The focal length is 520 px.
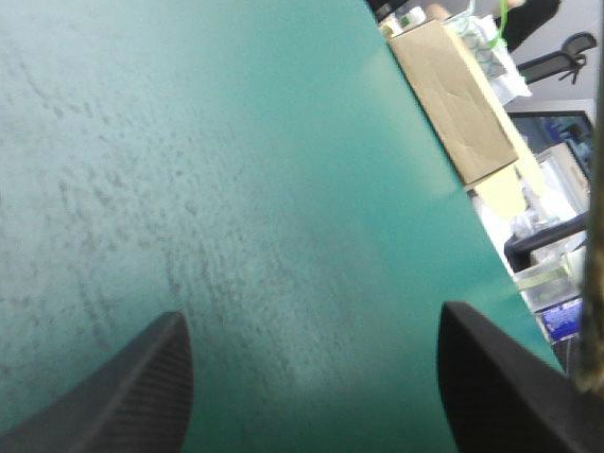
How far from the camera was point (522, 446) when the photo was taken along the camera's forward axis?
0.078 metres

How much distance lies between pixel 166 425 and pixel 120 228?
0.608 ft

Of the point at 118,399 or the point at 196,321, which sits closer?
the point at 118,399

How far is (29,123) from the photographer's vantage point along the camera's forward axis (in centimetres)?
25.4

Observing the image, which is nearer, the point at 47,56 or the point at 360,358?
the point at 47,56

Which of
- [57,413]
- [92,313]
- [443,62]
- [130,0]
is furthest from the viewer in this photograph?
[443,62]

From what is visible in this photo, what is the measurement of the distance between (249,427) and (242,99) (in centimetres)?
24.3

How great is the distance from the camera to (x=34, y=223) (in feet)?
0.780

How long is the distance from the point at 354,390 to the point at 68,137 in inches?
9.63

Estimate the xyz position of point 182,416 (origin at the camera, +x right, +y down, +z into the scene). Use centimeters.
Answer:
(-2.5, 4.0, 11.4)

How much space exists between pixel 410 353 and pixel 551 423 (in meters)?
0.400

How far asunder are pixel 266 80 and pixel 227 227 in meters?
0.178

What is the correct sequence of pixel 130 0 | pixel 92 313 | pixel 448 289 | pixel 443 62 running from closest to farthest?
pixel 92 313
pixel 130 0
pixel 448 289
pixel 443 62

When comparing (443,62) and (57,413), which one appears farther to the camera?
(443,62)

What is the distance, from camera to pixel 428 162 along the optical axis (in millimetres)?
736

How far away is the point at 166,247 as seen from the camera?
0.949ft

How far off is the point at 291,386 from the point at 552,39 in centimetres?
325.1

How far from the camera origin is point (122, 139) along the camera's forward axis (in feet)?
0.971

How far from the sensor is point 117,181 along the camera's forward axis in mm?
281

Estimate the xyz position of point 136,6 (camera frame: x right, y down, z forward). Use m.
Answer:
(-0.112, -0.149, 0.354)

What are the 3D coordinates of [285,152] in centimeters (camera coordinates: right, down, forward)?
(-1.4, -6.1, 42.9)

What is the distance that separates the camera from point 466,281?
0.655 meters

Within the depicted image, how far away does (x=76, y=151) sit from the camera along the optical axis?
0.269m
